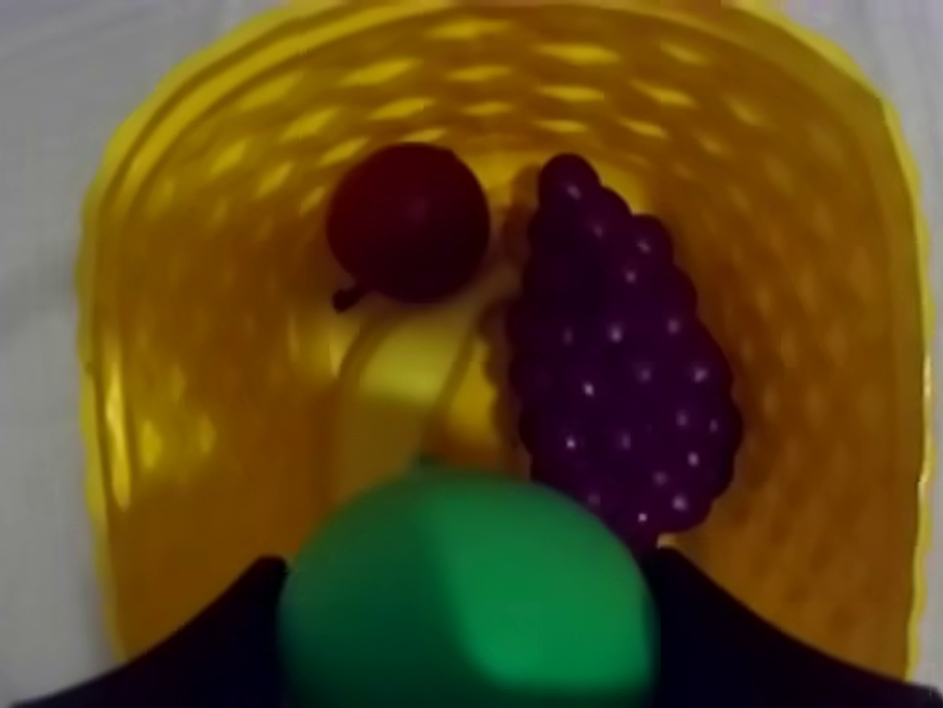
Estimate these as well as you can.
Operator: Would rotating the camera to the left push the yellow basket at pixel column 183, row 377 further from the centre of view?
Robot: no
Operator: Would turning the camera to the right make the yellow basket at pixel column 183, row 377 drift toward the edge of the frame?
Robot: yes
